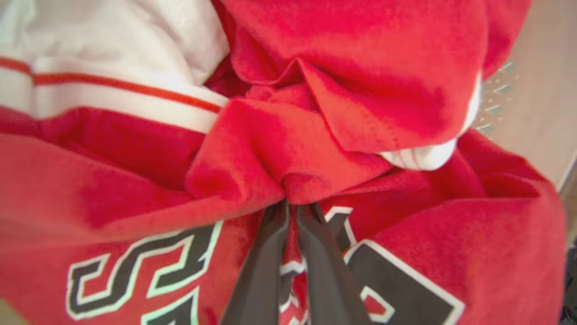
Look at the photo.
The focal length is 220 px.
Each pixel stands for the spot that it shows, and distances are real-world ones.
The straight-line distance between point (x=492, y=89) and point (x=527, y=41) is 3 centimetres.
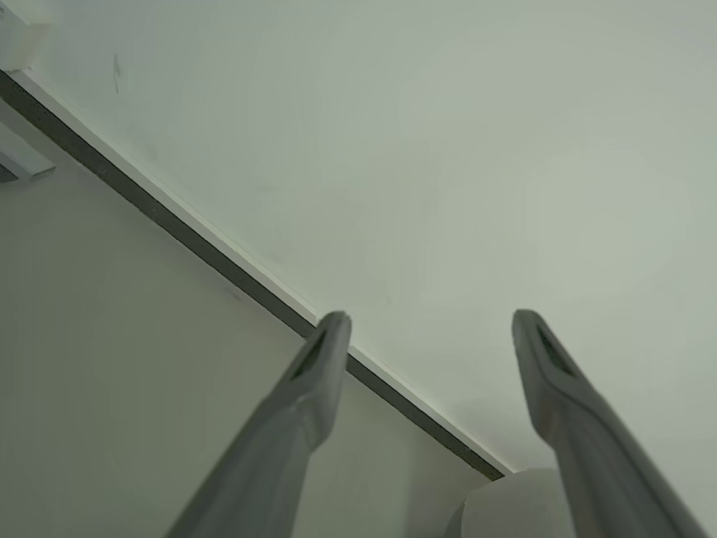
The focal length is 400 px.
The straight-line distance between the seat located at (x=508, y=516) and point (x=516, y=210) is 49 centimetres.
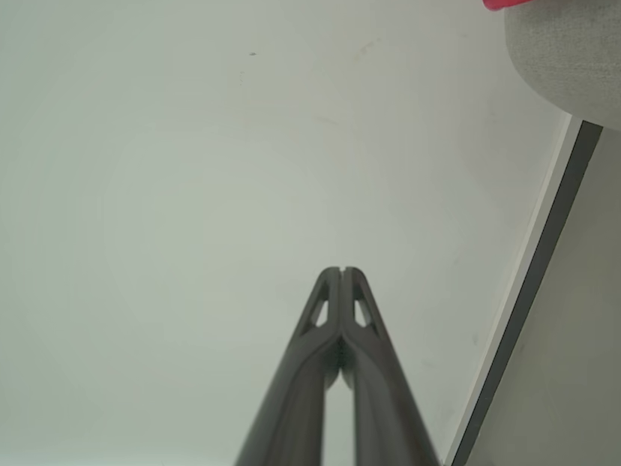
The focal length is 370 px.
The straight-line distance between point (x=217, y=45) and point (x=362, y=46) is 21 centimetres.
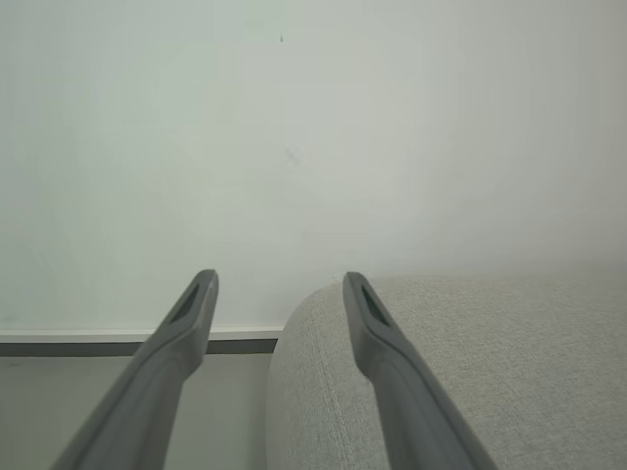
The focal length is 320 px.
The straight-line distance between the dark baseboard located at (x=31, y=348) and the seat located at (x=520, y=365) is 82 centimetres.
